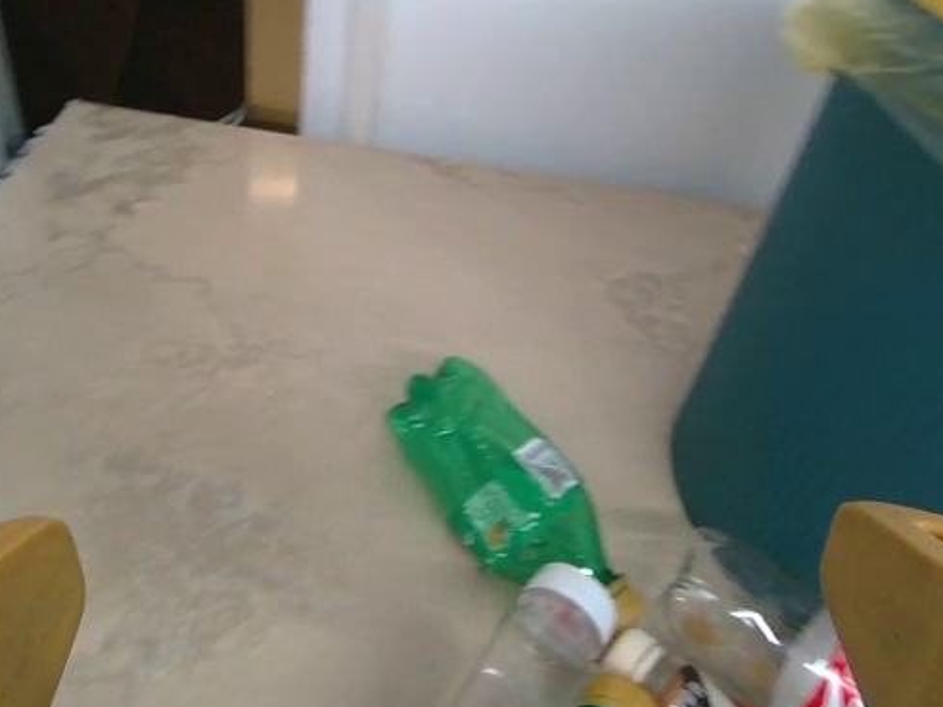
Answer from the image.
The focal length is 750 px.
gripper tip distance to the green bottle seen at (512, 497): 29.4 centimetres
the bin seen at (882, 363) ahead of fingertips along the gripper's pointing direction: 17.1 centimetres
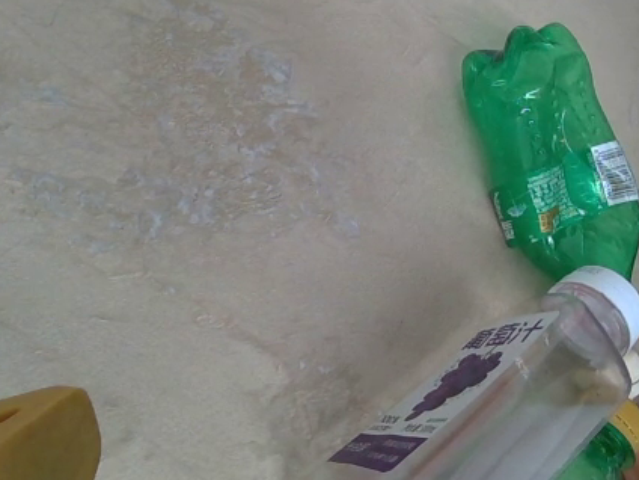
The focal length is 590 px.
gripper tip distance to the white cap seen at (603, 280): 18.8 centimetres
the green bottle seen at (562, 181) ahead of fingertips along the gripper's pointing direction: 18.5 centimetres
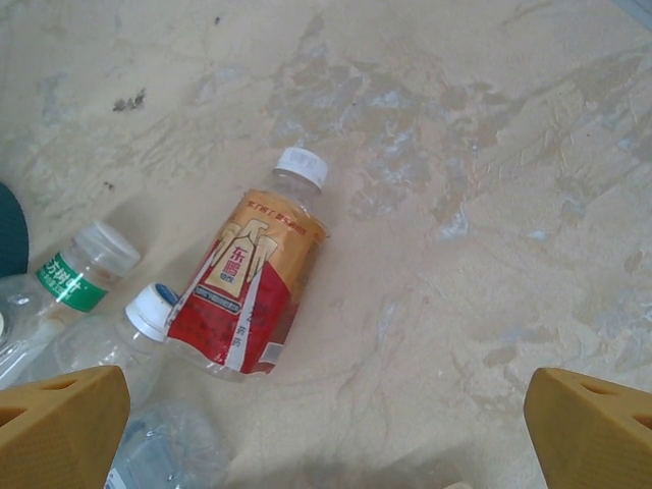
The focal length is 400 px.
gripper tip distance to the white cap seen at (148, 311): 16.4 centimetres
